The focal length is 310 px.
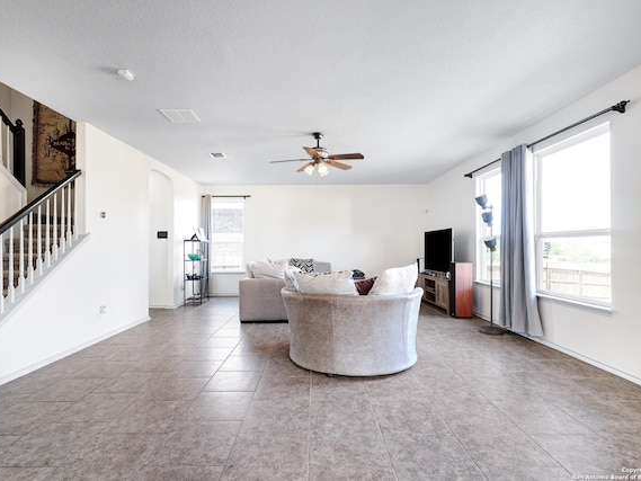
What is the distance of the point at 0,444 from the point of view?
179 centimetres

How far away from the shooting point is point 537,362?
3218mm

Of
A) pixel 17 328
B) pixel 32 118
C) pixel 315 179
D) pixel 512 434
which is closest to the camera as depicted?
pixel 512 434

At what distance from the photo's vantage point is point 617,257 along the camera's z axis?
2.89m

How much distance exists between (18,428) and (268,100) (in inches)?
128

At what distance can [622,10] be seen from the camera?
6.61 feet

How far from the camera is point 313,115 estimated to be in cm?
346

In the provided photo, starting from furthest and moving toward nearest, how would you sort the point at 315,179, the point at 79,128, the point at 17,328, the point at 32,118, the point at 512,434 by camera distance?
the point at 315,179, the point at 32,118, the point at 79,128, the point at 17,328, the point at 512,434

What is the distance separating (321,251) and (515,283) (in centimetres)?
426

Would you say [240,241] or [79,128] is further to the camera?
[240,241]

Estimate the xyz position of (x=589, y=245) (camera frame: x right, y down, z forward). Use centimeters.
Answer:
(280, 5, 331)

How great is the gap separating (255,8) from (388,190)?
6.01 metres

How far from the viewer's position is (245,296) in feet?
15.7

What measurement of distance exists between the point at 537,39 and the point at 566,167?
195 cm

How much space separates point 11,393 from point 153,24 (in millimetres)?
3072

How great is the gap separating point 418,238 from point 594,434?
223 inches

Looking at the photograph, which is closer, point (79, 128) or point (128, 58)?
point (128, 58)

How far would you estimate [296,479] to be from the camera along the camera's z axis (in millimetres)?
1569

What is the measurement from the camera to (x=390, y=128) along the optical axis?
393cm

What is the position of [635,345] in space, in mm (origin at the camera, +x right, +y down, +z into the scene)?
(2682, 892, 2722)

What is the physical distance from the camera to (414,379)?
279cm

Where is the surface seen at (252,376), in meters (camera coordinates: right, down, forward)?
(-0.63, 1.25, 2.79)

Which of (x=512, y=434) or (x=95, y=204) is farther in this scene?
(x=95, y=204)
